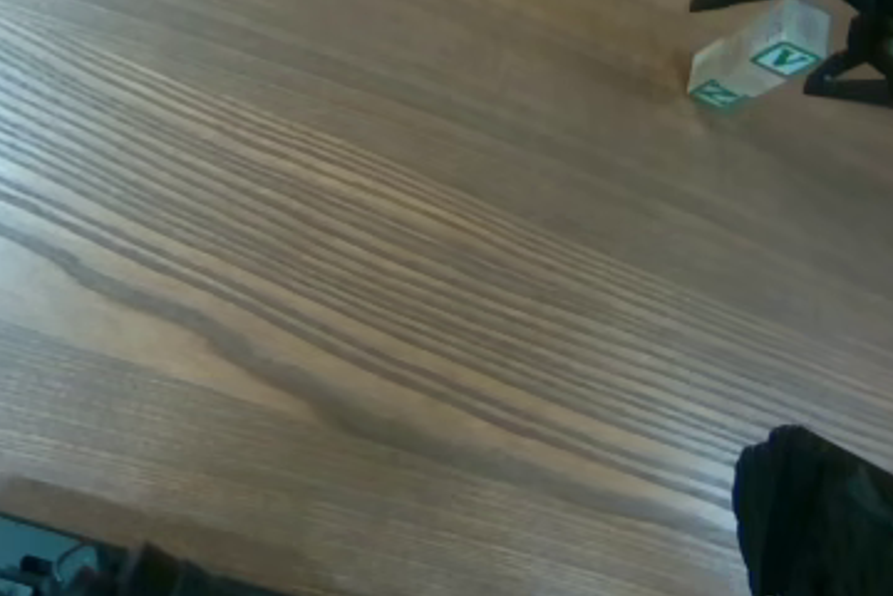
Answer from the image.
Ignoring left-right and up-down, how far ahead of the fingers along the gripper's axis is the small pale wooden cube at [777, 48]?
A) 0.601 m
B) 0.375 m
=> B) 0.375 m
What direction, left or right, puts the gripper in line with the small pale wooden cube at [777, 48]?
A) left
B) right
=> B) right
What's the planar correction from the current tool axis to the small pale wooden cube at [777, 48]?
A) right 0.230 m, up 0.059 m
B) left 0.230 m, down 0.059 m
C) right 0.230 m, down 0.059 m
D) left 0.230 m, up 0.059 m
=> C) right 0.230 m, down 0.059 m
